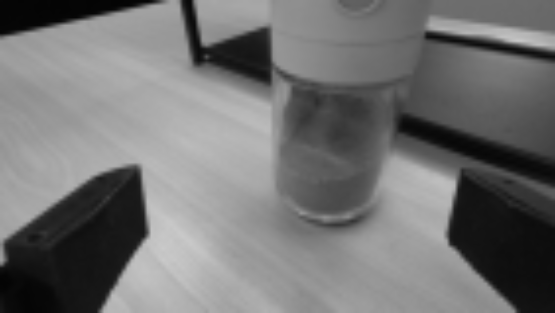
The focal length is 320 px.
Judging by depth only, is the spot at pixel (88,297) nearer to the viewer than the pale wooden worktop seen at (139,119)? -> yes
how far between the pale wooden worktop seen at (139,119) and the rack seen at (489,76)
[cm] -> 33.7 cm
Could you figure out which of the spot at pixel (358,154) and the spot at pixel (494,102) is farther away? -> the spot at pixel (494,102)
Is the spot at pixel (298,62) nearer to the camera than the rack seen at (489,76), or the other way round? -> the spot at pixel (298,62)
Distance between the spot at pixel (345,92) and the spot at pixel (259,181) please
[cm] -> 10.1 cm
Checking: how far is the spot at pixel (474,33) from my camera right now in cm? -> 43.8 cm
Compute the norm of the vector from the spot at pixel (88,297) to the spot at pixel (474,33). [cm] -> 52.1 cm
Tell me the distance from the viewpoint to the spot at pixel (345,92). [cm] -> 14.0 cm
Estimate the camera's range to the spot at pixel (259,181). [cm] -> 22.0 cm
